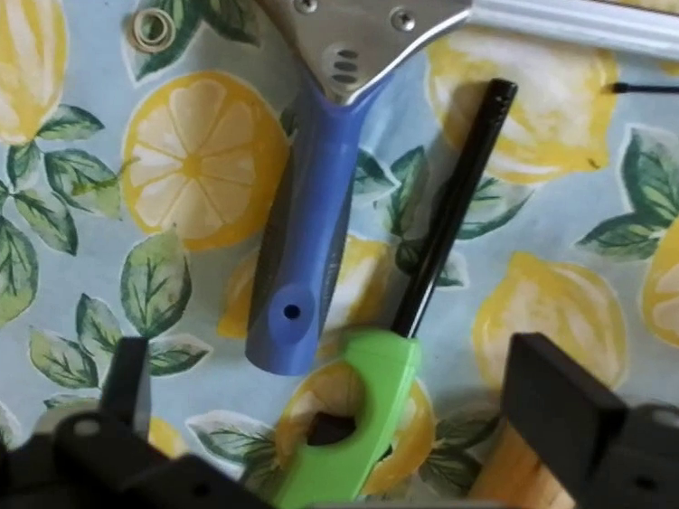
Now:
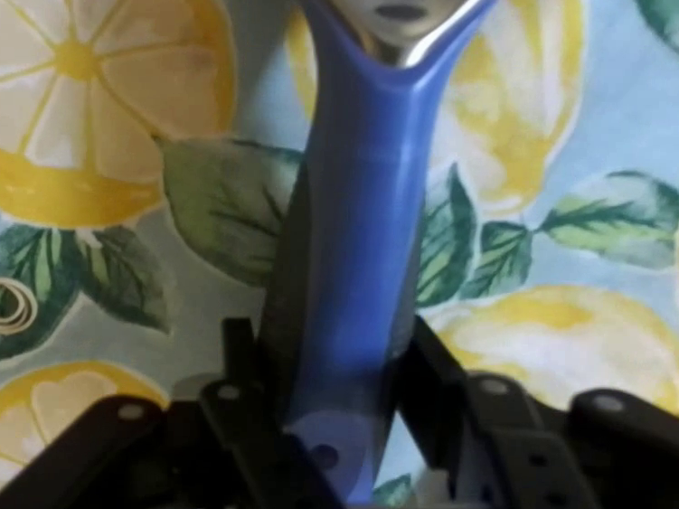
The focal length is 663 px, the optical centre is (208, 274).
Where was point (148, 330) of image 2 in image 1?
[246, 45]
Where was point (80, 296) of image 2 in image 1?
[202, 23]
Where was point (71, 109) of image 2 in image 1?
out of view
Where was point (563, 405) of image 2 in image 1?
[523, 85]
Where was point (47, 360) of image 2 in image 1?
[180, 72]
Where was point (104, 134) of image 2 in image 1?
out of view
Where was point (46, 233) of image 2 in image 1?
out of view
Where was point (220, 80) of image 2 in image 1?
out of view
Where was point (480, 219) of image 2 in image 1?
out of view
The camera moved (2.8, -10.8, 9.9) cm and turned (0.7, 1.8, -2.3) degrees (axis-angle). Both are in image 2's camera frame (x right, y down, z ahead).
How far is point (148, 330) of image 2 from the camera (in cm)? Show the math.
Same point in image 1: (246, 45)
Lens distortion: small
Without the rotation = (246, 45) rotated by (-0.7, -1.8, 2.3) degrees = (234, 56)
Shift in y = 56 − 330 = -274 px
Pixels from centre = 56 − 274 = -218 px
Depth = (focal length × move down − pixels from centre × move ahead) ÷ shift = (663 × (-10.8) − (-218) × 9.9) ÷ (-274) = (-7160.4 − (-2158.2)) ÷ (-274) = -5002.2 ÷ (-274) = 18.3 cm
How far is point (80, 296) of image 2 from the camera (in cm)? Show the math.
Same point in image 1: (202, 23)
Lens distortion: small
Without the rotation = (202, 23) rotated by (-0.7, -1.8, 2.3) degrees = (191, 32)
Shift in y = 32 − 296 = -264 px
Pixels from centre = 32 − 274 = -242 px
Depth = (focal length × move down − pixels from centre × move ahead) ÷ shift = (663 × (-10.8) − (-242) × 9.9) ÷ (-264) = (-7160.4 − (-2395.8)) ÷ (-264) = -4764.6 ÷ (-264) = 18.0 cm
